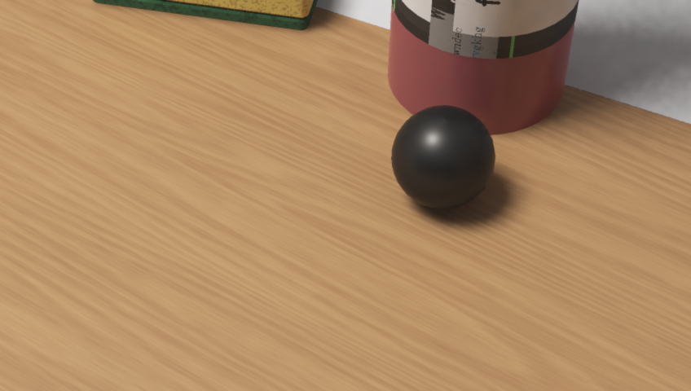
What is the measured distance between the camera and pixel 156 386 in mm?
484

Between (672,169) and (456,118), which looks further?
(672,169)

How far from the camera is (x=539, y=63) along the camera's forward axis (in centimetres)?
56.3

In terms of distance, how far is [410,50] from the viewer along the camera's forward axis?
1.869 ft

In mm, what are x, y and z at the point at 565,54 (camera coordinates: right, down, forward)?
(90, -58, 576)

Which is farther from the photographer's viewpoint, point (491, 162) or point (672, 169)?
point (672, 169)

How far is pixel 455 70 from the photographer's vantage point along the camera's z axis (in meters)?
0.560

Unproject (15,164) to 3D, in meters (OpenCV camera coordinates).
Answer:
(-0.132, -0.012, 0.562)

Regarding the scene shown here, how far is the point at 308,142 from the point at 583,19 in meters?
0.151

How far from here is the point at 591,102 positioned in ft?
1.962

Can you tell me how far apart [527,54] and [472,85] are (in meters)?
0.025

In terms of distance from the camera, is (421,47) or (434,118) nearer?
(434,118)

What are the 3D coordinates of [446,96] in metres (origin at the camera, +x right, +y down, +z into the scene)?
(0.041, -0.040, 0.571)

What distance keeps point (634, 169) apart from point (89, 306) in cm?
22.2

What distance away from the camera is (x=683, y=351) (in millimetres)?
500

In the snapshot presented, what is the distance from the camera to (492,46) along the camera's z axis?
21.60 inches

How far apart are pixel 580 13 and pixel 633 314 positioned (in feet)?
0.595

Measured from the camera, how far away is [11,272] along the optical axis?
1.707 feet

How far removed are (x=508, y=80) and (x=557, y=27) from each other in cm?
2.8

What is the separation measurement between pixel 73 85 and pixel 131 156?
0.173 ft

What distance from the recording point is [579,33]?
2.072ft
